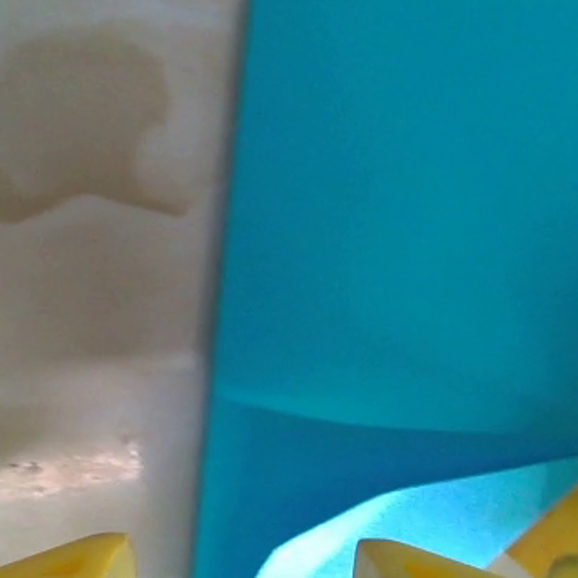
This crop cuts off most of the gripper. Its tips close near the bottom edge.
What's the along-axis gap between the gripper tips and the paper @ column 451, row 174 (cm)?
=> 6.3
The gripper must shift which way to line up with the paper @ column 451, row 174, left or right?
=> right
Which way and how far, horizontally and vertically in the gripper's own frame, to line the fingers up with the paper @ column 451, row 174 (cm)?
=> 4.1 right and 4.2 up
